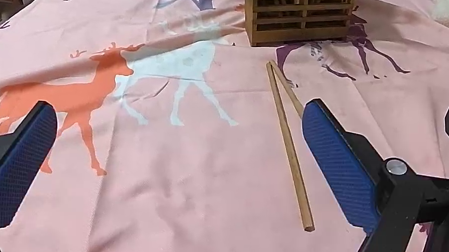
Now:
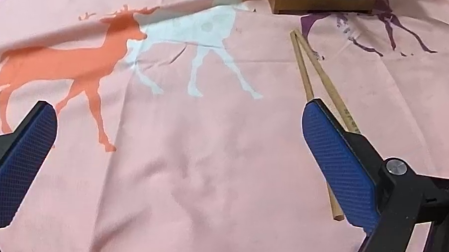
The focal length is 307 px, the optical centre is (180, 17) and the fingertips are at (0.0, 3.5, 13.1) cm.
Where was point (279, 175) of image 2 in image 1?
[254, 192]
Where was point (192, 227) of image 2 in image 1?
[174, 239]
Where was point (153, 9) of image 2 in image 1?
[138, 46]
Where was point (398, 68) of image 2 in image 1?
[370, 90]
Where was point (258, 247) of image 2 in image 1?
out of view
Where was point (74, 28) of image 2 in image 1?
[66, 65]
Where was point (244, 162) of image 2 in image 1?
[221, 182]
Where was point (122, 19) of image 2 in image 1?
[110, 56]
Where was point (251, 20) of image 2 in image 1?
[229, 53]
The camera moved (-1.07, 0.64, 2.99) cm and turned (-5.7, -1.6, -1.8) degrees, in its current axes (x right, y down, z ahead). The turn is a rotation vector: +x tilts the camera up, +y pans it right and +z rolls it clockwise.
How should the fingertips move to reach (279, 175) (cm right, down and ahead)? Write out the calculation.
Same point in image 1: (254, 192)
Lens distortion: too large to triangulate
Depth: about 18.5 cm
Right of the camera: about 6.9 cm
Down from the camera: about 11.0 cm
From the fingertips = (right, down, depth) - fingertips = (6.9, 11.0, 18.5) - (0.0, 3.5, 13.1) = (6.9, 7.5, 5.4) cm
Between the fingers? no
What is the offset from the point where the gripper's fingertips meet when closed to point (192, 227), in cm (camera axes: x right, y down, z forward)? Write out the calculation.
Same point in image 1: (174, 239)
Lens distortion: too large to triangulate
Depth: about 15.5 cm
Right of the camera: about 0.7 cm
Down from the camera: about 12.8 cm
From the fingertips = (right, down, depth) - fingertips = (0.7, 12.8, 15.5) - (0.0, 3.5, 13.1) = (0.7, 9.3, 2.4) cm
Between the fingers? no
